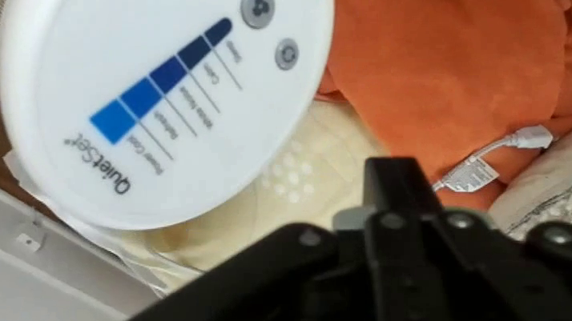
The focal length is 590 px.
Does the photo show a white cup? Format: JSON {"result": false}
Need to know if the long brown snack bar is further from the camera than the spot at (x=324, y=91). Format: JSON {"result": null}
